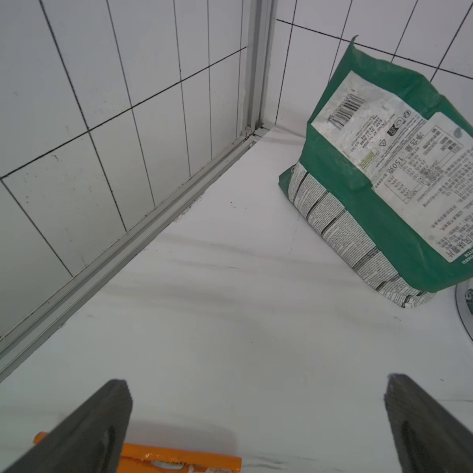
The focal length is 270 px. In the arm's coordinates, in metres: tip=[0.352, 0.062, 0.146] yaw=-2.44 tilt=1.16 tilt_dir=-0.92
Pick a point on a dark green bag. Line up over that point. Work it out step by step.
Dark green bag: at (388, 184)
Where the gripper would land: (220, 429)
Gap right in the picture ≈ 0.142 m
Gap up in the picture ≈ 0.169 m
Picture right, in the arm's axes = (cos(yaw), sin(yaw)) = (cos(-2.44), sin(-2.44)) = (-0.764, -0.645)
Picture up, in the arm's axes = (-sin(yaw), cos(yaw)) = (0.645, -0.764)
Move = gap right * picture right + gap up * picture up = 0.142 * (-0.764, -0.645) + 0.169 * (0.645, -0.764) = (0.001, -0.221) m
New position = tip + move = (0.352, 0.062) + (0.001, -0.221) = (0.353, -0.159) m
Distance to move = sqrt(0.001^2 + (-0.221)^2) = 0.221 m
Lined up already (within 0.02 m)? 0.221 >= 0.02, so no
